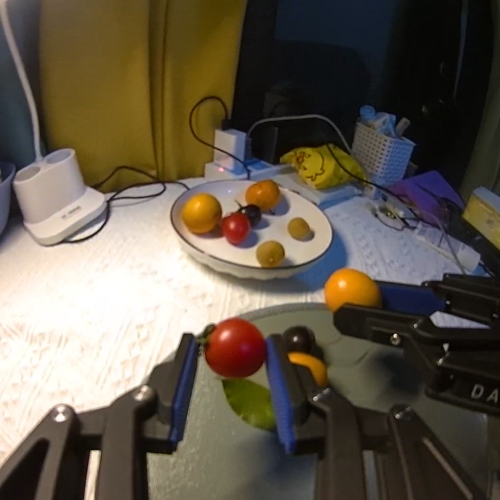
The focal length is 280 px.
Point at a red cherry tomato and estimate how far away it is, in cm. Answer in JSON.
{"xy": [235, 350], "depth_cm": 10.8}
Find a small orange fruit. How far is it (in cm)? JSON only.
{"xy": [347, 287], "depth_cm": 14.3}
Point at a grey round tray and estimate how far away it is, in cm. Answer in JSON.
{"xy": [230, 499], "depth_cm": 11.8}
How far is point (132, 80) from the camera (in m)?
0.255
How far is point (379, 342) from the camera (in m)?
0.119
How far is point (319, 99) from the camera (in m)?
0.515
